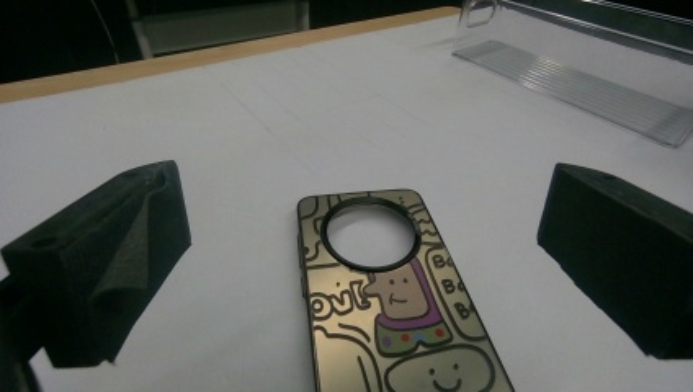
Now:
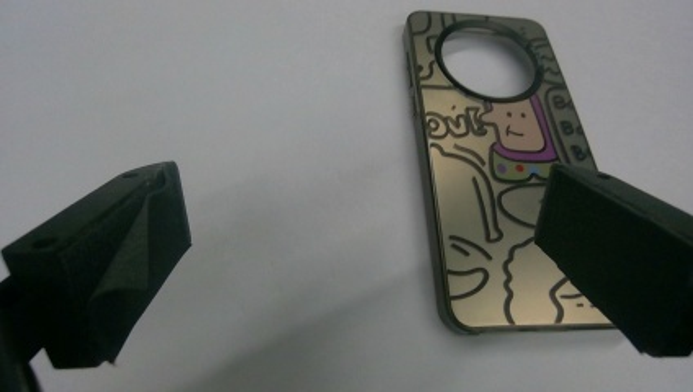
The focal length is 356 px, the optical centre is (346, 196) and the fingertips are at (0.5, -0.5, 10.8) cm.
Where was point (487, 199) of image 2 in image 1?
[373, 380]
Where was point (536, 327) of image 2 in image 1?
out of view
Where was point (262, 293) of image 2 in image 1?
out of view
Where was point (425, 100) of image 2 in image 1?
[310, 281]
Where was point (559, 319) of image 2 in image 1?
out of view
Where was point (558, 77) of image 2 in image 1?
[435, 237]
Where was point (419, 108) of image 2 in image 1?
[305, 290]
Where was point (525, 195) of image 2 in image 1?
[413, 367]
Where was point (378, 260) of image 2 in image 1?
out of view
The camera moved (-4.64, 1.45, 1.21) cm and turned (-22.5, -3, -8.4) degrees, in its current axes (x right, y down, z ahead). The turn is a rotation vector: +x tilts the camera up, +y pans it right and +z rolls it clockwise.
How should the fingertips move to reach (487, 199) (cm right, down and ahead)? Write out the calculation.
In image 1: (373, 380)
Lens distortion: small
Without the rotation = (373, 380) rotated by (22.5, 3, 8.4) degrees = (373, 230)
Parallax in x = 373 − 487 = -114 px
Pixels from centre = 373 − 346 = 27 px
Depth = (focal length × move right − pixels from centre × move ahead) ÷ parallax = (356 × (-4.64) − 27 × 1.21) ÷ (-114) = (-1651.84 − 32.67) ÷ (-114) = -1684.51 ÷ (-114) = 14.8 cm
Right of the camera = (x − centre x) × depth ÷ focal length = (487 − 346) × 14.8 ÷ 356 = 5.9 cm
Down from the camera = (y − centre y) × depth ÷ focal length = (199 − 196) × 14.8 ÷ 356 = 0.1 cm
Offset = (right, down, depth) − fingertips = (5.9, 0.1, 14.8) − (0.5, -0.5, 10.8) = (5.4, 0.6, 4.0) cm
Between the fingers? no
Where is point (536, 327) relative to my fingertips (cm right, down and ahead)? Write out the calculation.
In image 1: out of view, so can't triangulate
Depth by eye ≈ 12.8 cm
Right of the camera = (x − centre x) × depth ÷ focal length = (536 − 346) × 12.8 ÷ 356 = 6.8 cm
Down from the camera = (y − centre y) × depth ÷ focal length = (327 − 196) × 12.8 ÷ 356 = 4.7 cm
Offset = (right, down, depth) − fingertips = (6.8, 4.7, 12.8) − (0.5, -0.5, 10.8) = (6.3, 5.2, 2.0) cm
Between the fingers? no
